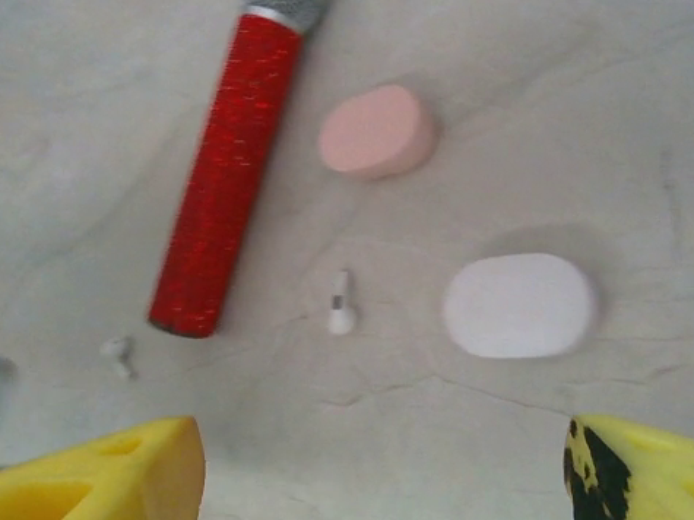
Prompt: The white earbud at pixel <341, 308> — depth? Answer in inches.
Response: around 11.3 inches

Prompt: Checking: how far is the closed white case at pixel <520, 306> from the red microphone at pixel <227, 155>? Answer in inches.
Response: around 7.3 inches

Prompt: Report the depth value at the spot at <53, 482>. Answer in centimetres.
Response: around 7.3 centimetres

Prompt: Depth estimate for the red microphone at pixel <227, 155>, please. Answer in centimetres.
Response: around 32.3 centimetres

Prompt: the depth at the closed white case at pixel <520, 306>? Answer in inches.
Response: around 8.6 inches

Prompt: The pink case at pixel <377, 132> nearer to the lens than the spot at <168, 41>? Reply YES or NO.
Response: YES

